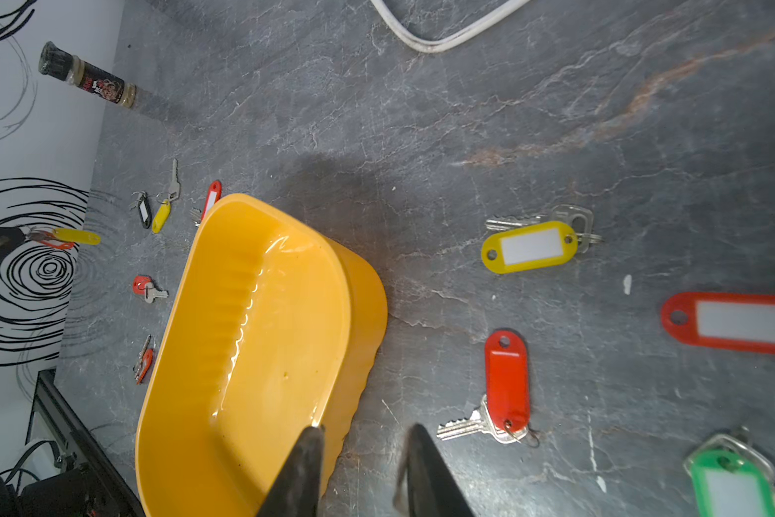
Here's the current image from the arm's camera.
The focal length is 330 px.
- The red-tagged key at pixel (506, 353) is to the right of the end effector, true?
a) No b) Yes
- b
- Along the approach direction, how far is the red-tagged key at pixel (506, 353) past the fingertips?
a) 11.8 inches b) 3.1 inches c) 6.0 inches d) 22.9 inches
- b
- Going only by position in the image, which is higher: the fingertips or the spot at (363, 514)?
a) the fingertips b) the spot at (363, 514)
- a
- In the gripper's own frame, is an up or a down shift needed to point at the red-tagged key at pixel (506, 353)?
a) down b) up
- a
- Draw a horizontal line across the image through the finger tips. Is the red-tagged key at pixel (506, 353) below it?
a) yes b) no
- b
